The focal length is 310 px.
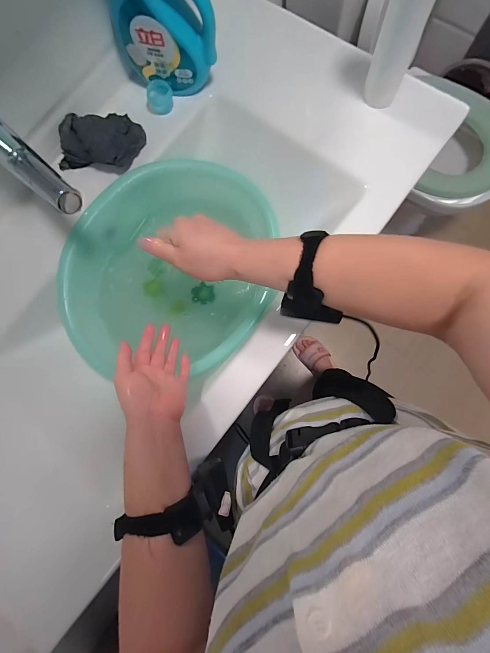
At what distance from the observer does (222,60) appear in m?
0.53

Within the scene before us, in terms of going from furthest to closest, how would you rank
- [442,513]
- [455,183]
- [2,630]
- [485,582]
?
[455,183]
[2,630]
[442,513]
[485,582]

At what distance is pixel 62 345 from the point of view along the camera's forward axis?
0.57 m

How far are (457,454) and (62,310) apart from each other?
0.54 m

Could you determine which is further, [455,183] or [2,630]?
[455,183]

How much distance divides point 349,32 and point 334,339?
0.94m

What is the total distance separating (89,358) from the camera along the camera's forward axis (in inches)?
20.71

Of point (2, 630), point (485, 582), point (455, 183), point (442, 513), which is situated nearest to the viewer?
point (485, 582)

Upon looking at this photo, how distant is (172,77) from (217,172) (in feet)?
0.54

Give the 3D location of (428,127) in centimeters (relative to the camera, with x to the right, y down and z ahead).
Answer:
(27.9, -30.4, 47.3)

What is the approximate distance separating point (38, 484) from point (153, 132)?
2.106 ft

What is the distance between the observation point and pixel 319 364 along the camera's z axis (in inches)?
48.16

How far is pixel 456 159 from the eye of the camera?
3.444 feet

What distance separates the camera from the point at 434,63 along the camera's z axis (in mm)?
1283

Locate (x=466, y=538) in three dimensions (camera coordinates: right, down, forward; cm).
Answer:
(10.6, 10.1, 14.8)

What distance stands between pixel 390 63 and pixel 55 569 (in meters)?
0.88

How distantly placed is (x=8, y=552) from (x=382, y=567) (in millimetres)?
564

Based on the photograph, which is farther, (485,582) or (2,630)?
(2,630)

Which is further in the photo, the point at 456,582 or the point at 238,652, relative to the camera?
the point at 238,652

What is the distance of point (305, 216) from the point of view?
56.0 cm

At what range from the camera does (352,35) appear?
0.70 meters

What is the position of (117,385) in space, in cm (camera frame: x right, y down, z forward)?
(-14.9, 6.9, 36.4)

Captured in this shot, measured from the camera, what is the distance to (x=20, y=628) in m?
0.42
